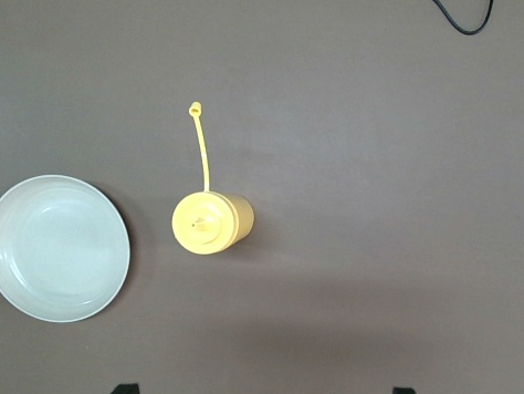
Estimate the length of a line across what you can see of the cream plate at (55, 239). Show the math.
Physical span ≈ 19.8 cm
Edge pixels: (56, 175), (56, 321)
Span in the image = 321 - 175 = 146 px
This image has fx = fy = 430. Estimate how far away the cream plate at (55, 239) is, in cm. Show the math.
Distance = focal length * physical span / span in the image = 430 * 19.8 / 146 = 58.3 cm
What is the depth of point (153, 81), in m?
0.569
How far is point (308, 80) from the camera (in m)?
0.563
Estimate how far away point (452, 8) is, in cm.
55.1
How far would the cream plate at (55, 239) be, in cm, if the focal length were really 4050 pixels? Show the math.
Distance = focal length * physical span / span in the image = 4050 * 19.8 / 146 = 549.2 cm
